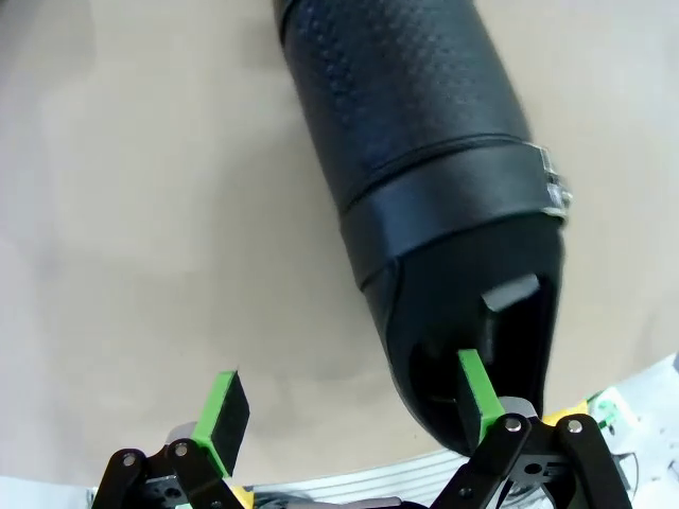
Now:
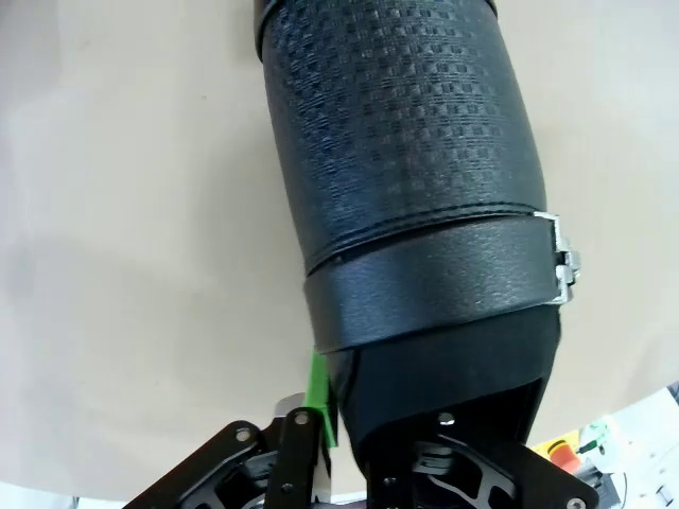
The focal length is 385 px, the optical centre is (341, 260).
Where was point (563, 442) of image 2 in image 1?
hidden
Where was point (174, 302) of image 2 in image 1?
[202, 268]
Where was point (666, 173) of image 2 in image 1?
[652, 140]
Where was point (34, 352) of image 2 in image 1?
[58, 330]
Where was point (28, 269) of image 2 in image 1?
[57, 244]
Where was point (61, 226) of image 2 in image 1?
[93, 198]
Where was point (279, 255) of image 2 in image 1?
[302, 217]
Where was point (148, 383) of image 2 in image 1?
[173, 354]
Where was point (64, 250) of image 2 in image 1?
[95, 222]
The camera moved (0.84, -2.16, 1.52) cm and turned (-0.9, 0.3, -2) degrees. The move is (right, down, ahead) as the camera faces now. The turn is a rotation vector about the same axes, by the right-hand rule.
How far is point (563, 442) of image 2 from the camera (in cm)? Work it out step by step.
Match in image 1: hidden, so can't triangulate
Estimated depth ≈ 41.5 cm
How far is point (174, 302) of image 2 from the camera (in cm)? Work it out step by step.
Match in image 1: (202, 268)
Lens distortion: too large to triangulate
Estimated depth ≈ 17.3 cm
